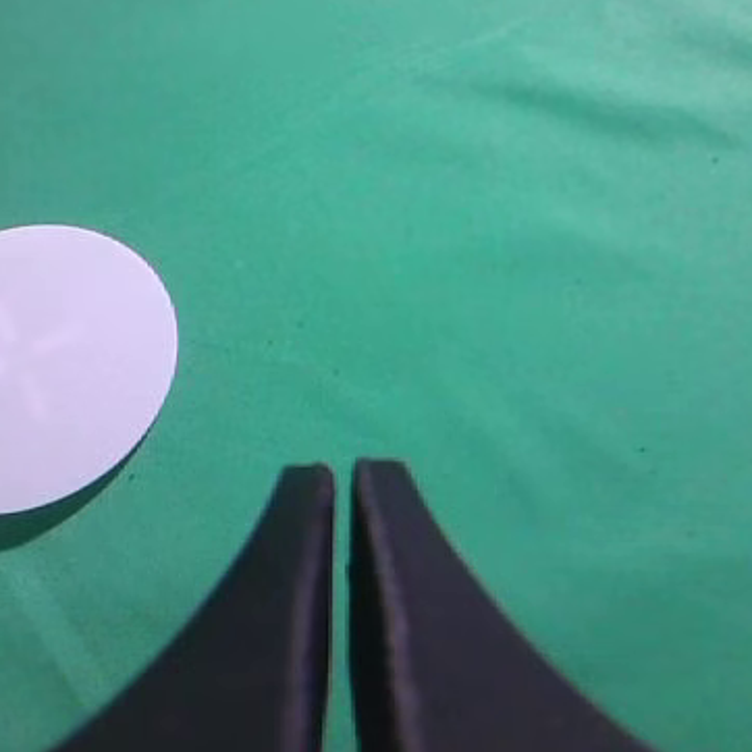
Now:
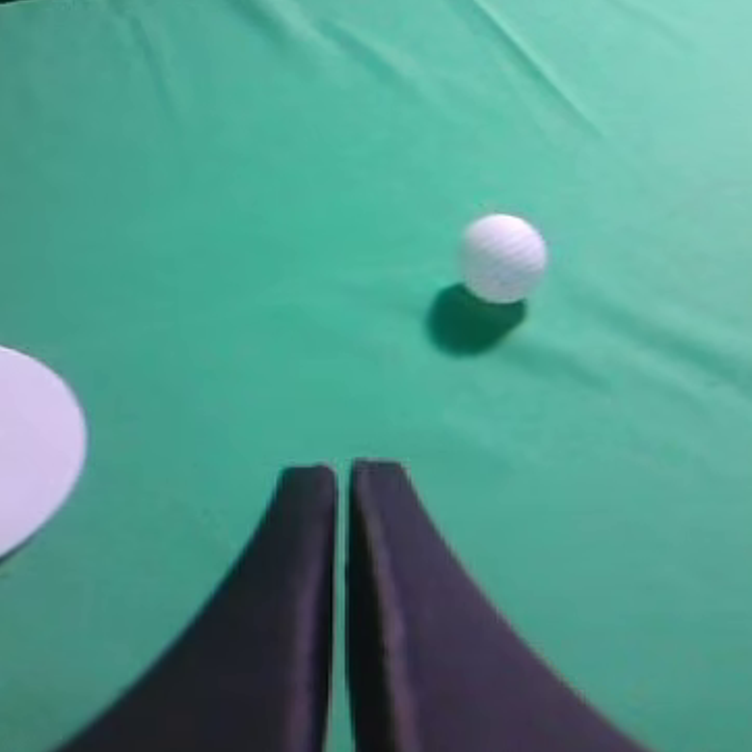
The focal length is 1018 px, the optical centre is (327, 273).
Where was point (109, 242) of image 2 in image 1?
[141, 71]
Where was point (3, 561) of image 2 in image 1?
[127, 463]
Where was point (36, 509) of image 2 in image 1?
[144, 404]
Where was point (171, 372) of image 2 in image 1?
[246, 219]
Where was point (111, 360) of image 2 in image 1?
[178, 216]
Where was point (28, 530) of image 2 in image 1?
[142, 429]
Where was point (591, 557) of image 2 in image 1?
[747, 355]
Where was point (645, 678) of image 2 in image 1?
out of view
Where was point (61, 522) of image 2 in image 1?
[173, 411]
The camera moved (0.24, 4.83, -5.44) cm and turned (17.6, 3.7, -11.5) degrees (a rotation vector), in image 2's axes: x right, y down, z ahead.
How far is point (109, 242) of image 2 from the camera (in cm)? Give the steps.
Match in image 1: (141, 71)
Lens distortion: small
Without the rotation = (141, 71) rotated by (-17.6, -3.7, 11.5) degrees = (89, 345)
Parallax in y = 345 - 242 = 103 px
Pixels from centre = 345 - 273 = 72 px
Depth = (focal length × move down - pixels from centre × move ahead) / parallax = (1018 × 4.83 - 72 × (-5.44)) / 103 = (4916.94 - (-391.68)) / 103 = 5308.62 / 103 = 51.5 cm
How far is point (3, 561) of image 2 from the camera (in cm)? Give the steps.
Match in image 1: (127, 463)
Lens distortion: small
Without the rotation = (127, 463) rotated by (-17.6, -3.7, 11.5) degrees = (-41, 763)
Parallax in y = 763 - 561 = 202 px
Pixels from centre = 763 - 273 = 490 px
Depth = (focal length × move down - pixels from centre × move ahead) / parallax = (1018 × 4.83 - 490 × (-5.44)) / 202 = (4916.94 - (-2665.6)) / 202 = 7582.54 / 202 = 37.5 cm
